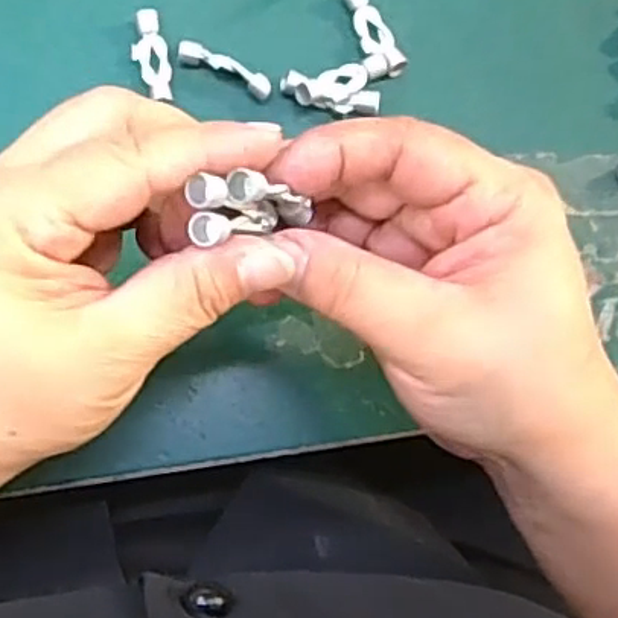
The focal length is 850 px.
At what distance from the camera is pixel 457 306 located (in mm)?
224

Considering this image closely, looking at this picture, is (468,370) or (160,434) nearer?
(468,370)

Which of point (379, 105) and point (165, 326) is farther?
point (379, 105)

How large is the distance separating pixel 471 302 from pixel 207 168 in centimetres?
7.6

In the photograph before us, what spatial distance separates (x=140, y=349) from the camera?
0.699ft

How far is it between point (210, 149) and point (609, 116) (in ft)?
0.66

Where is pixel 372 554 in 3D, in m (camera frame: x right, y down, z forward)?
(0.022, 0.088, 0.305)

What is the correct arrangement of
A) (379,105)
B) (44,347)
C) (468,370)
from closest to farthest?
(44,347) → (468,370) → (379,105)

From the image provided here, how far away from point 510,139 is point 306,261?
0.465 feet

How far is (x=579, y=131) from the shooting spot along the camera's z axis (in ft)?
1.12

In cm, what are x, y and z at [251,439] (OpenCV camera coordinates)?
(-2.1, 4.7, 30.2)

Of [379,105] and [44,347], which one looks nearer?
[44,347]

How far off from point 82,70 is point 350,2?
10.6cm

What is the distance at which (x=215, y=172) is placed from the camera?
8.40 inches

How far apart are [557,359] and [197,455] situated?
13.3 centimetres

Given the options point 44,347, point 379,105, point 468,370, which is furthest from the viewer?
point 379,105

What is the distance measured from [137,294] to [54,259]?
0.02m

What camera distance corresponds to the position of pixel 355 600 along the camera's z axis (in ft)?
0.72

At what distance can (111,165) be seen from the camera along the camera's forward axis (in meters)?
0.20

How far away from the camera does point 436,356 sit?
0.733 ft

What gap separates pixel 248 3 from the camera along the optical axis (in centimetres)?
32.8

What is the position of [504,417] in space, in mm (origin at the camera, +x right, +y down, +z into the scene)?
(51, 29, 229)

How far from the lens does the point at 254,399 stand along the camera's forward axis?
1.000ft
